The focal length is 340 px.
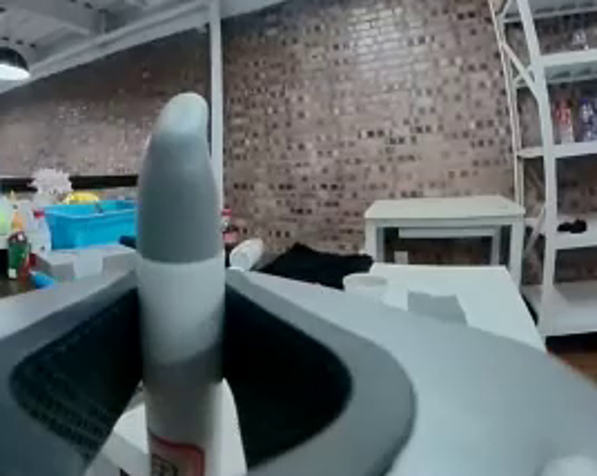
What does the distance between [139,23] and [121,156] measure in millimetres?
1430

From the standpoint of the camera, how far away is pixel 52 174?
125.2 cm

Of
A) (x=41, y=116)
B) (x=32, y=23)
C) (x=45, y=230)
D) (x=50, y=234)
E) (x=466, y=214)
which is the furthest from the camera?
(x=41, y=116)

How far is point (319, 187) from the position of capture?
2.498 metres

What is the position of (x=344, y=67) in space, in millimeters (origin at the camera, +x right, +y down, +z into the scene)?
(382, -1176, 2254)

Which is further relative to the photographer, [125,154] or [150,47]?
[125,154]

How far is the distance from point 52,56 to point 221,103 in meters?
2.793

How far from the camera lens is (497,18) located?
1.817m

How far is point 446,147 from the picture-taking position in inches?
86.01

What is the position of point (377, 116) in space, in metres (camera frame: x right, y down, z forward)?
(0.572, -0.791, 2.270)

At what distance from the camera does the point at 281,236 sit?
2657 millimetres

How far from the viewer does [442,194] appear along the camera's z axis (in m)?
2.260

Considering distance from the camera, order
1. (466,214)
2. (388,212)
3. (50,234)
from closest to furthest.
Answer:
(50,234) → (466,214) → (388,212)

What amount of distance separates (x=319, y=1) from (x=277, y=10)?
0.362m

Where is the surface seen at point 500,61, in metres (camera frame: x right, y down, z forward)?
(1.378, -1.003, 1.952)

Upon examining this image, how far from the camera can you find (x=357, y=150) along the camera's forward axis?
7.736 ft

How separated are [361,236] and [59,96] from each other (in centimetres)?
398.6

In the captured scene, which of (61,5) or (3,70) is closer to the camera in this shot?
(3,70)

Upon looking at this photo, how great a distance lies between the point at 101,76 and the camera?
3.023m

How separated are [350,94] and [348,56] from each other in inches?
11.13

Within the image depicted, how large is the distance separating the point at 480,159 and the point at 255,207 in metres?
1.619

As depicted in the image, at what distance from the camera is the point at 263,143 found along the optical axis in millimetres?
2561
